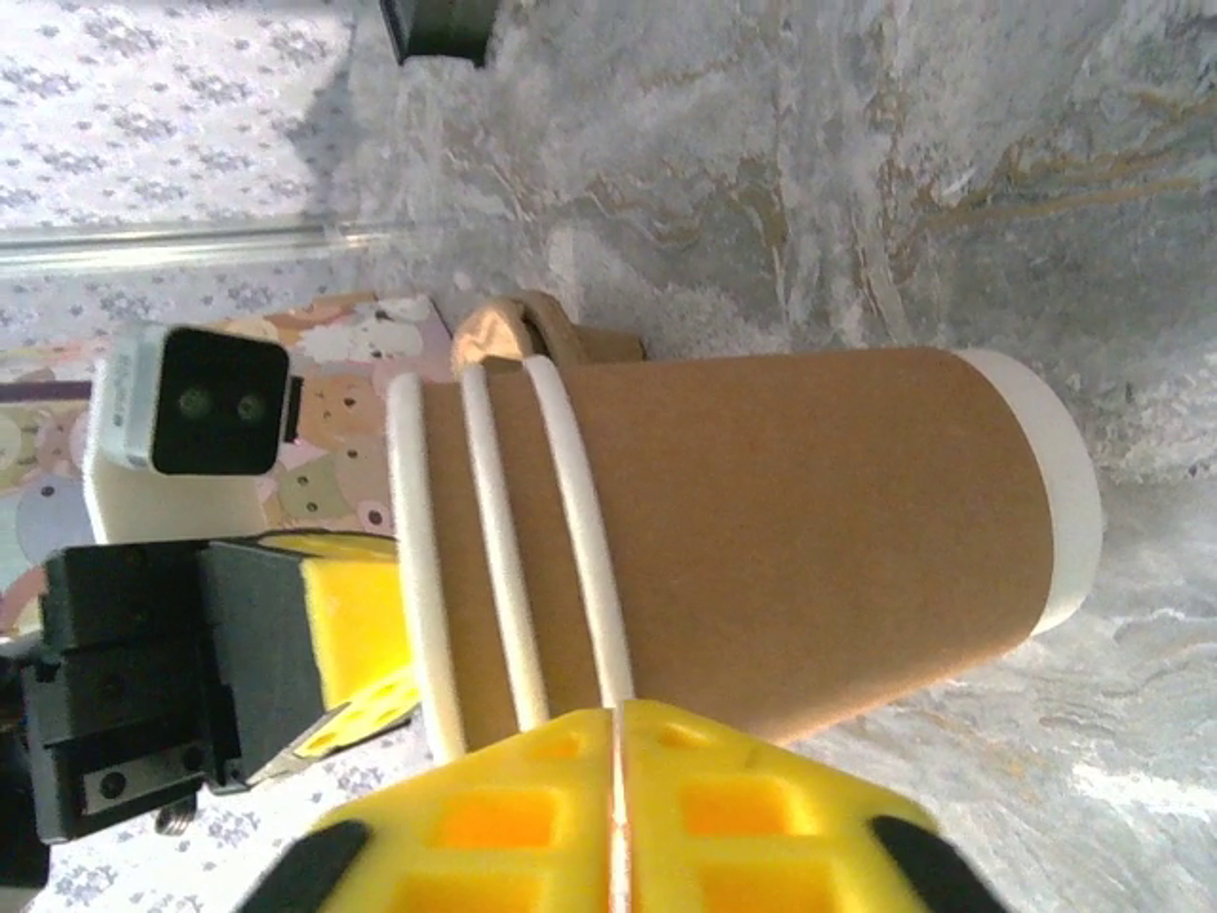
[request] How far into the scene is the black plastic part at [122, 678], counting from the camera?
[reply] 17.9 centimeters.
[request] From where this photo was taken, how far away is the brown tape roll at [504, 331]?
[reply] 28.2 centimeters.
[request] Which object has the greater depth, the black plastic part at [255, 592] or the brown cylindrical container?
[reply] The black plastic part.
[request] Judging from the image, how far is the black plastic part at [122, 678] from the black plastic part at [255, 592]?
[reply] 4.0 centimeters.
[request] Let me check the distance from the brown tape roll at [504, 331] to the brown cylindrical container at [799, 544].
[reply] 19.3 centimeters.
